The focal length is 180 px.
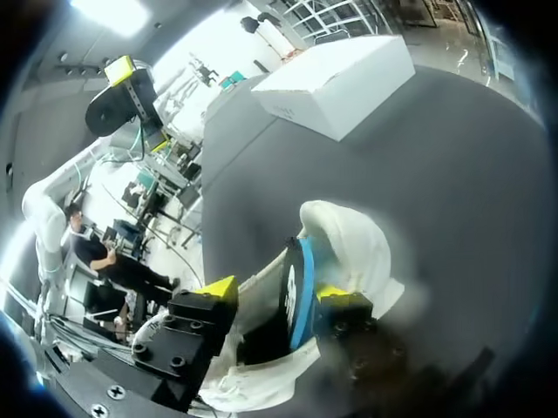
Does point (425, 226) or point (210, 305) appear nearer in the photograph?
point (210, 305)

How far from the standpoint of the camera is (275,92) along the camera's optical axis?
0.337 m

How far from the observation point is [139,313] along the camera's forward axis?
133.2 cm

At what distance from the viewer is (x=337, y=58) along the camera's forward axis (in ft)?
0.798

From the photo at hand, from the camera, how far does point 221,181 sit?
50.3cm

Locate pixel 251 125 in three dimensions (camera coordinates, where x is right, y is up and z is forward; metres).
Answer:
(-0.076, 0.299, 0.596)

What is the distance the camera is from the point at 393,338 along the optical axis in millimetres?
111

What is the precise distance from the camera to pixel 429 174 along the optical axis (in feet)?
0.515

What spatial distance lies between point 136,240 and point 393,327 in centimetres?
450.3

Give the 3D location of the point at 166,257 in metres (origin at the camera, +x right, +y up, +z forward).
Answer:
(-1.694, -0.738, 2.528)

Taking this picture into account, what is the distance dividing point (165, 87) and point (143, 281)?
195.1 centimetres

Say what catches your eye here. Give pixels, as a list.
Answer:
- shoe [349,239]

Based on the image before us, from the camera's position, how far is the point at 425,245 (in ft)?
0.438

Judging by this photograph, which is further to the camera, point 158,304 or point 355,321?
point 158,304

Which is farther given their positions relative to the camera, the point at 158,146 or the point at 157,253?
the point at 157,253

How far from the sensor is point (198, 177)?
2240 mm

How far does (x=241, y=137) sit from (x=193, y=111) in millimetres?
4006

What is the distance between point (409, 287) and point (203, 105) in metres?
4.620
